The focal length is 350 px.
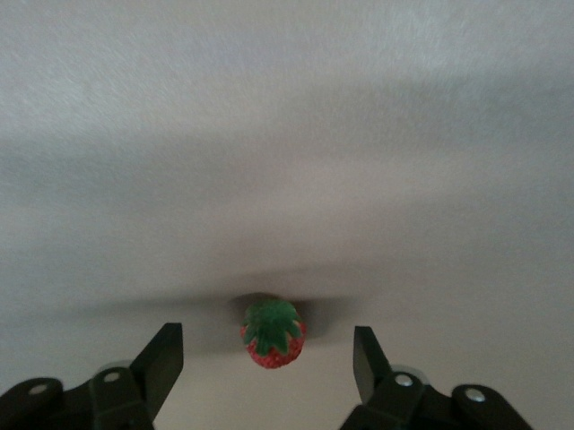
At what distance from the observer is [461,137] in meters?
0.15

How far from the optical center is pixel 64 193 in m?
0.16

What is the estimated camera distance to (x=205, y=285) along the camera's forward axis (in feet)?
0.57

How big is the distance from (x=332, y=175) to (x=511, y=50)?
0.09m

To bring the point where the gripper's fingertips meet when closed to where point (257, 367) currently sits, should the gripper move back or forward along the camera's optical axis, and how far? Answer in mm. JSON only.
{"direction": "forward", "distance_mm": 26}

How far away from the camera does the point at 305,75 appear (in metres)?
0.14

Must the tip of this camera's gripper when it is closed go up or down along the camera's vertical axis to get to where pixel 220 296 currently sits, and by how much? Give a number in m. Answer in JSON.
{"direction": "up", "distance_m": 0.023}

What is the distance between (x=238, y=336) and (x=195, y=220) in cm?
6.7

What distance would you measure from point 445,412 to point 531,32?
147 millimetres

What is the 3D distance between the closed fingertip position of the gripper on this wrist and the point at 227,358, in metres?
0.04

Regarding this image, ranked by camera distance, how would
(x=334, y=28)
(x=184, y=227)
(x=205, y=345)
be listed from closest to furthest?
1. (x=334, y=28)
2. (x=184, y=227)
3. (x=205, y=345)

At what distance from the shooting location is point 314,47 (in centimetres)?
14.0

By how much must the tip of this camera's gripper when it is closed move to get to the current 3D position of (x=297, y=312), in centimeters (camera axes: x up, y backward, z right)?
(1.4, -1.5, 1.4)

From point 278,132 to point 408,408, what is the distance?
112 mm

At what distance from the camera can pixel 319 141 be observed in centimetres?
15.2

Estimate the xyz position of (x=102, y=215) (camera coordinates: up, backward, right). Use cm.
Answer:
(0.2, -16.2, -8.8)

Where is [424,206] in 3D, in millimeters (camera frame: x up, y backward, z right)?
(6, -162, 63)

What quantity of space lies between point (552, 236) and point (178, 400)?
8.48 inches

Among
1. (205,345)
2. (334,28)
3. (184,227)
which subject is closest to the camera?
(334,28)

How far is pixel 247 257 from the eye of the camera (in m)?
0.17

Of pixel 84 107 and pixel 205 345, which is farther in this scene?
pixel 205 345

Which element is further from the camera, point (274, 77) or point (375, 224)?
point (375, 224)

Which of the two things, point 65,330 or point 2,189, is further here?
point 65,330

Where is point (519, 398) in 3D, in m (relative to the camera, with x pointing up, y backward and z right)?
(-0.104, -0.199, 0.133)

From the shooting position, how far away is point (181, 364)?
155 millimetres

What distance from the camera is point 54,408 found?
0.324ft

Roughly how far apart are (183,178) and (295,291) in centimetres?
7.7
